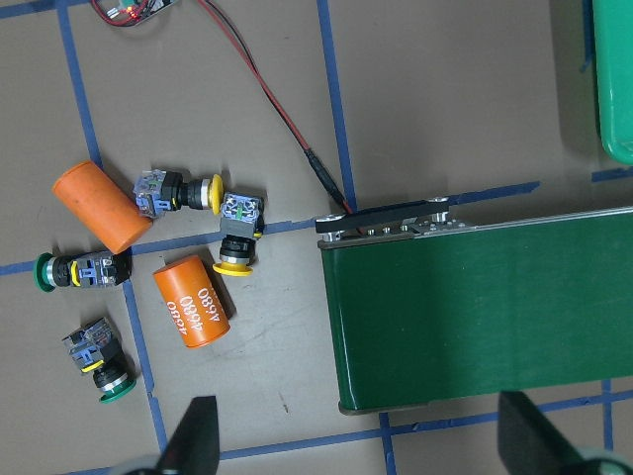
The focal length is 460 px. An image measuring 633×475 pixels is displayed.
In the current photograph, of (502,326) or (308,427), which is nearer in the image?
(502,326)

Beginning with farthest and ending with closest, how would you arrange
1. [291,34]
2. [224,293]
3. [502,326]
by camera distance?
[224,293] > [291,34] > [502,326]

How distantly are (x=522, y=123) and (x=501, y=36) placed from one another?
0.083m

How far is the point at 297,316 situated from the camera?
47.5cm

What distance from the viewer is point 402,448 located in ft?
1.634

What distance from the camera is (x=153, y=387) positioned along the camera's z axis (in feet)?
1.605

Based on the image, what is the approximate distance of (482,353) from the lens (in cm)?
40.5

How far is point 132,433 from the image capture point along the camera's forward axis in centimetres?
49.7

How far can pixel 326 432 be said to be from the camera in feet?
1.625

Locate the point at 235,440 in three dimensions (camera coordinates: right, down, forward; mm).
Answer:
(-90, 218, 497)

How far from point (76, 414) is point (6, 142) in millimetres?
291

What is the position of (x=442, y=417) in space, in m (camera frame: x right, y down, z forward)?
(0.132, 0.191, 0.492)

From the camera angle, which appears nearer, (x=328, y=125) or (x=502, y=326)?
(x=502, y=326)

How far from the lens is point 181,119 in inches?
17.43

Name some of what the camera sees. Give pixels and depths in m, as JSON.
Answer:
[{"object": "belt", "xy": [475, 308], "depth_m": 0.399}]

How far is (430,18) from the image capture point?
426 mm

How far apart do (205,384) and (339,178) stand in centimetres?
25.9

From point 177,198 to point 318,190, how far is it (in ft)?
0.440
